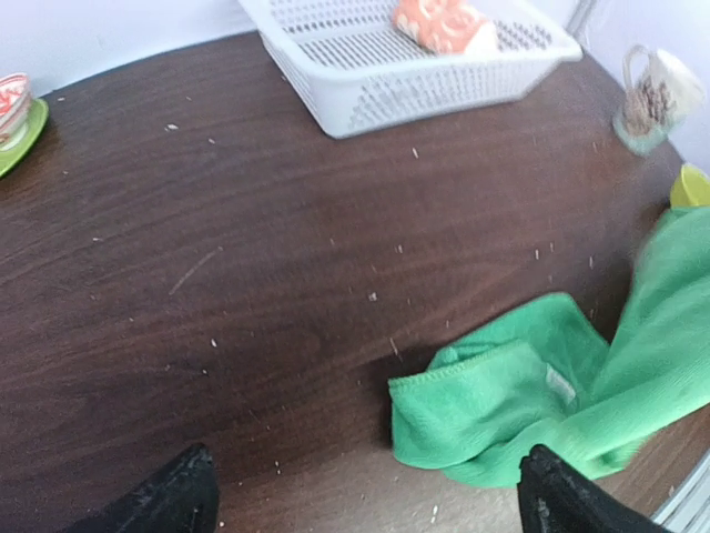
Once the photo is flipped left to right, which side of the frame holds the narrow green towel strip located at (534, 378), right or left?
(a) right (b) left
-> (b) left
Which way should the camera pan to push the narrow green towel strip located at (534, 378) out of the frame as quickly as possible: left or right?
(a) left (b) right
-> (a) left
